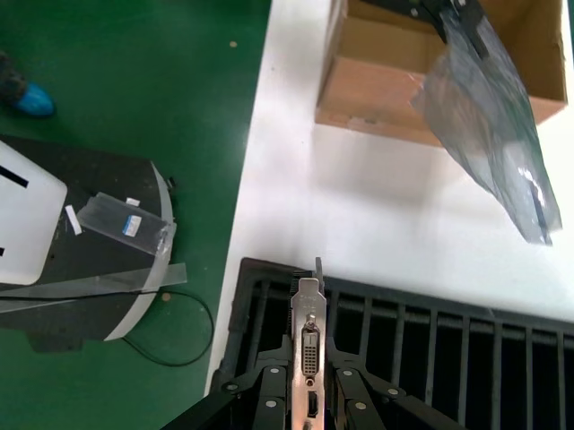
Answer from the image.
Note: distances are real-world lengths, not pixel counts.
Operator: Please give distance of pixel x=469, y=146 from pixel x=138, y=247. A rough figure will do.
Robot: I get 34 in.
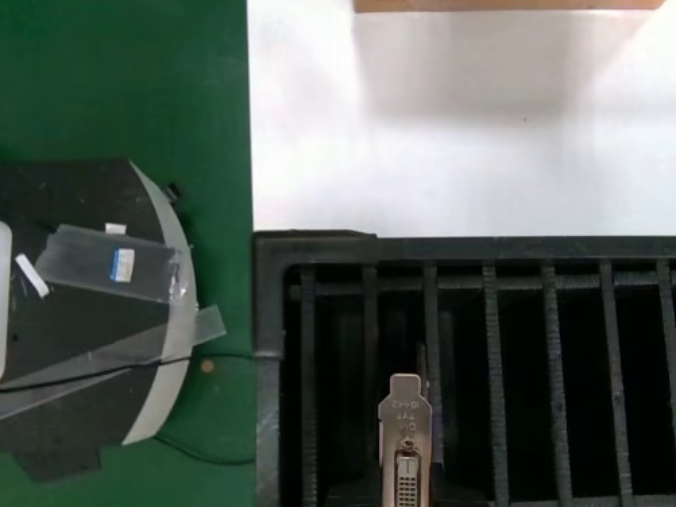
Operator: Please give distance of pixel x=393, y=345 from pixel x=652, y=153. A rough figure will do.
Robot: I get 13 in.
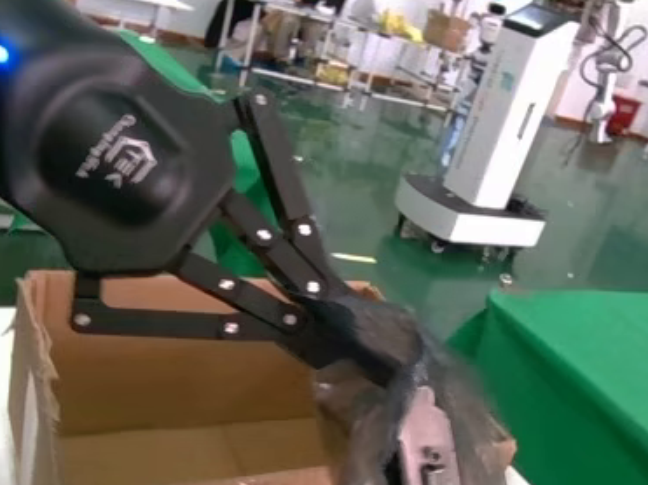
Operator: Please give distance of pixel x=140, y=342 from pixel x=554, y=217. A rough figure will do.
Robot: I get 166 in.
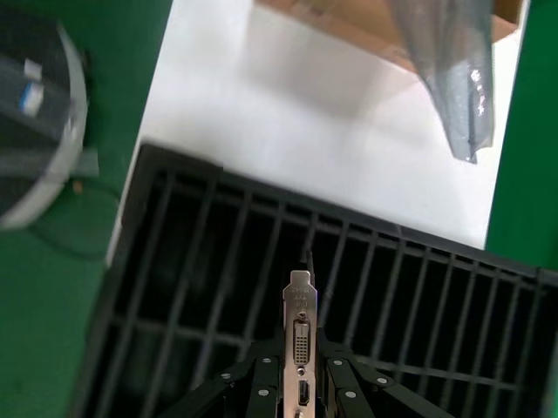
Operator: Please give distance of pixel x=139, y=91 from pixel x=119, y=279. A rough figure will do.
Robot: I get 36 in.
